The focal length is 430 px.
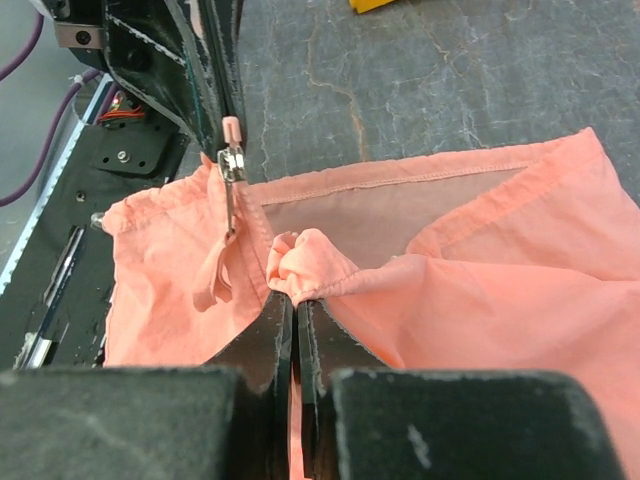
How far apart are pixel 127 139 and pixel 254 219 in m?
0.294

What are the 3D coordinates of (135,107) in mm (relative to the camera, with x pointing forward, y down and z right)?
(408, -128, -178)

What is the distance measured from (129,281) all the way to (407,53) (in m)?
0.312

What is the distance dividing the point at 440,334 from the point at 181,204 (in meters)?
0.194

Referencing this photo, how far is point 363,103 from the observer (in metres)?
0.384

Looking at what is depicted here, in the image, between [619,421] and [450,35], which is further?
[450,35]

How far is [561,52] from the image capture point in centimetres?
37.1

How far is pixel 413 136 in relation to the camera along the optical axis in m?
0.361

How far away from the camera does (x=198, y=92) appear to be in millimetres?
150

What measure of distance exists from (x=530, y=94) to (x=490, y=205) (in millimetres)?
117

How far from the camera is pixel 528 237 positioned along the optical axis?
0.974 feet

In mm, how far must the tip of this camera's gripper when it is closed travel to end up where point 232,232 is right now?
35

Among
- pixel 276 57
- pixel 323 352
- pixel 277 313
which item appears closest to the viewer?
pixel 323 352

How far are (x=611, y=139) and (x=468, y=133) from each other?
0.335 feet

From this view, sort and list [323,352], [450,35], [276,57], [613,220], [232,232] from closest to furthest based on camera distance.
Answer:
[323,352] < [232,232] < [613,220] < [450,35] < [276,57]

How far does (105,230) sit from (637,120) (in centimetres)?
42.4

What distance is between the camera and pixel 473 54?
0.385m

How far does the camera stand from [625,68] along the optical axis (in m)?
0.355

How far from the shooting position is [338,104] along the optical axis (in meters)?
0.388

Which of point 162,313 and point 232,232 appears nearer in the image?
point 232,232

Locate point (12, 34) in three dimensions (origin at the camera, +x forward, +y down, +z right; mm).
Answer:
(509, -252, -376)

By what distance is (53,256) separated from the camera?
0.365m

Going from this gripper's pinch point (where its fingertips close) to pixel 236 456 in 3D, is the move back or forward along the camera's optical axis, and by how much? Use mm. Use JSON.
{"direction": "back", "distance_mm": 110}

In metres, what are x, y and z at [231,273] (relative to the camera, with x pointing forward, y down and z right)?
(0.172, 0.013, -0.035)

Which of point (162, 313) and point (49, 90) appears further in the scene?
point (49, 90)

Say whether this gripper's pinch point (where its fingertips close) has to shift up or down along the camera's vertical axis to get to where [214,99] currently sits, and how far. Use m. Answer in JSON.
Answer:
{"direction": "up", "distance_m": 0.066}

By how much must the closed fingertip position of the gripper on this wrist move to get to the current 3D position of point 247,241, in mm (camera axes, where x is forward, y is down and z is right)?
(17, -17, -20)
